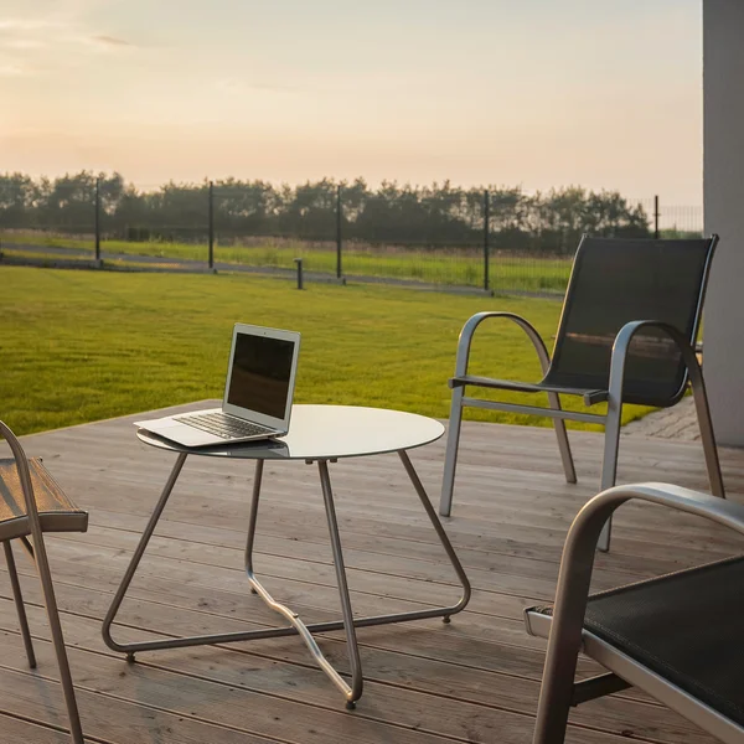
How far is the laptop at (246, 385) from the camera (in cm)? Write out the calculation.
Endpoints: (134, 423), (289, 423)
Actual size ≈ 33.5 cm
Size in the image = 289 − 134 = 155 px
Focal length ≈ 1020 px
Distance = focal length × actual size / size in the image = 1020 × 33.5 / 155 = 220.5 cm
